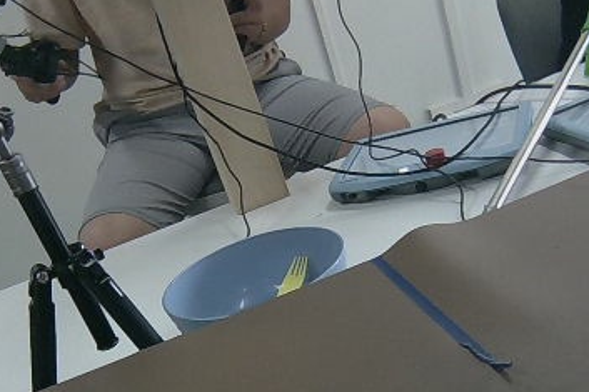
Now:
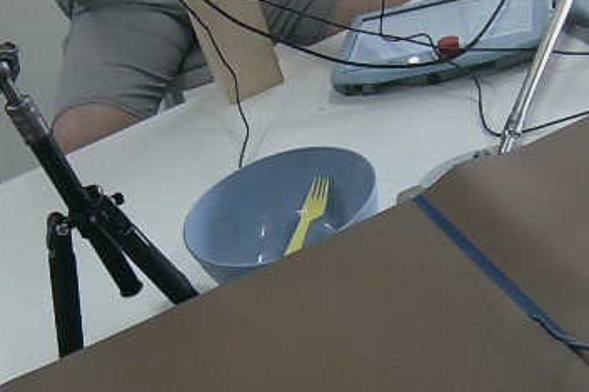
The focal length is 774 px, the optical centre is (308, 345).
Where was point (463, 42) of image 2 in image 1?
[448, 153]
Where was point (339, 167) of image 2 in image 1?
[317, 246]
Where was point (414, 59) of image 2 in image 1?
[404, 169]
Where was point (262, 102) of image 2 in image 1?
[267, 211]
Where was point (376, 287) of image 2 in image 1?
[324, 328]
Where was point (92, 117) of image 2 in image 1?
[113, 225]
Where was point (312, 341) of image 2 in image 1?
[257, 372]
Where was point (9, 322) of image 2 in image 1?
[2, 390]
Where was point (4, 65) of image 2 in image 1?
out of view
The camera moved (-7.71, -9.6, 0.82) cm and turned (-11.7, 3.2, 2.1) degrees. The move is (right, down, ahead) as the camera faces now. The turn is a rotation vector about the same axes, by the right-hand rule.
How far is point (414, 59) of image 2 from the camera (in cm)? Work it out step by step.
Same point in image 1: (404, 169)
Lens distortion: small
With the camera's turn undone = (404, 169) rotated by (11.7, -3.2, -2.1) degrees = (356, -9)
Shift in y = -9 - 59 = -68 px
Pixels from centre = -9 - 345 = -354 px
Depth = (focal length * move down - pixels from centre * move ahead) / shift = (774 * (-9.6) - (-354) * 0.82) / (-68) = (-7430.4 - (-290.28)) / (-68) = -7140.12 / (-68) = 105.0 cm
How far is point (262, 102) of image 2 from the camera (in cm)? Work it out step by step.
Same point in image 1: (267, 211)
Lens distortion: small
With the camera's turn undone = (267, 211) rotated by (11.7, -3.2, -2.1) degrees = (211, 41)
Shift in y = 41 - 102 = -61 px
Pixels from centre = 41 - 345 = -304 px
Depth = (focal length * move down - pixels from centre * move ahead) / shift = (774 * (-9.6) - (-304) * 0.82) / (-61) = (-7430.4 - (-249.28)) / (-61) = -7181.12 / (-61) = 117.7 cm
